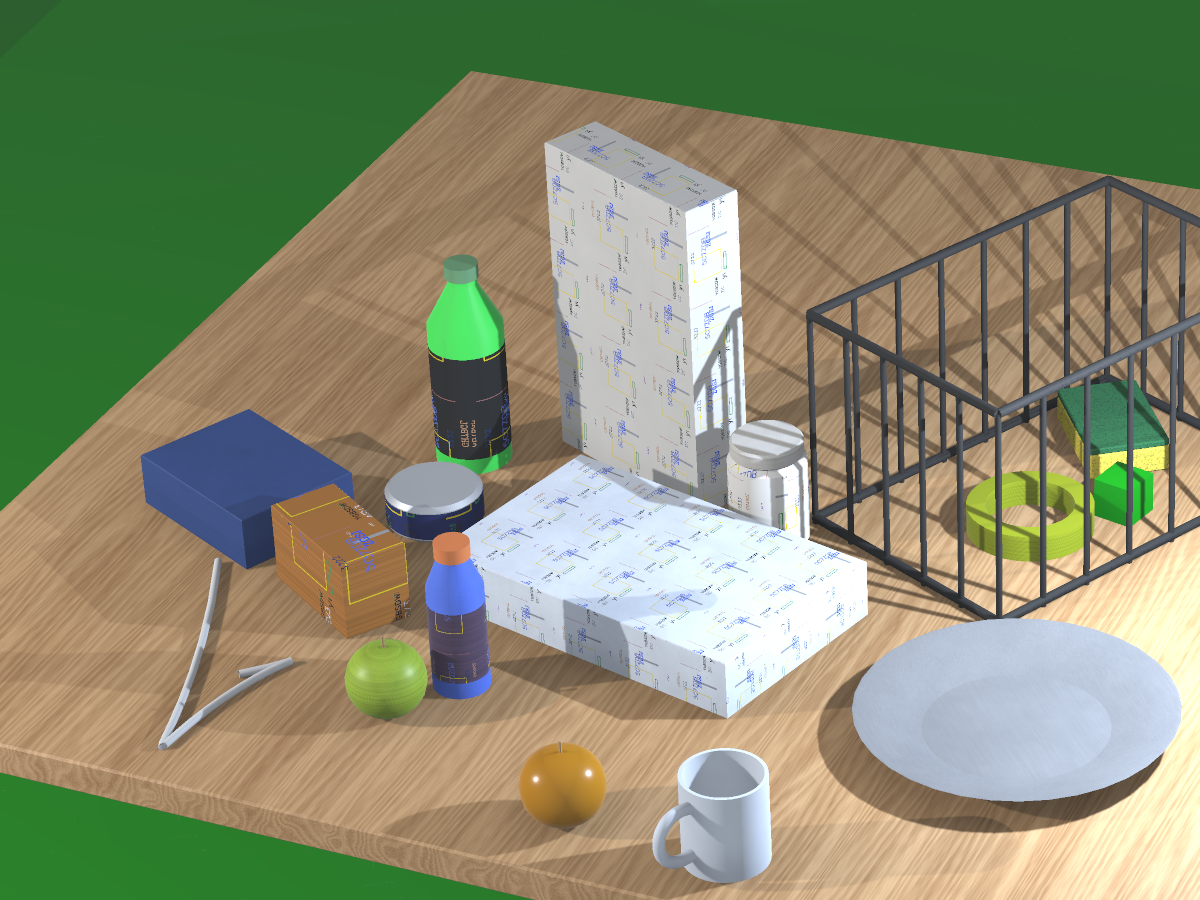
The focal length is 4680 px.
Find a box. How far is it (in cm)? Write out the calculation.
Location: (662, 584)
Edge pixels: (480, 520), (819, 648)
Size in the image = √((819 - 480)² + (648 - 520)²) = 362 px
Physical size ≈ 31.7 cm
Depth = focal length · physical size / size in the image = 4680 · 31.7 / 362 = 409.8 cm
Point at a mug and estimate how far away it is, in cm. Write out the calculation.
Location: (720, 817)
Edge pixels: (712, 749), (712, 881)
Size in the image = 881 - 749 = 132 px
Physical size ≈ 10.1 cm
Depth = focal length · physical size / size in the image = 4680 · 10.1 / 132 = 358.1 cm
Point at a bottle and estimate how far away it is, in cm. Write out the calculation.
Location: (457, 620)
Edge pixels: (450, 532), (462, 698)
Size in the image = √((462 - 450)² + (698 - 532)²) = 166 px
Physical size ≈ 14.2 cm
Depth = focal length · physical size / size in the image = 4680 · 14.2 / 166 = 400.3 cm
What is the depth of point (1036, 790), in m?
3.63
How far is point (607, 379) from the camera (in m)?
4.06
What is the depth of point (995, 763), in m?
3.68
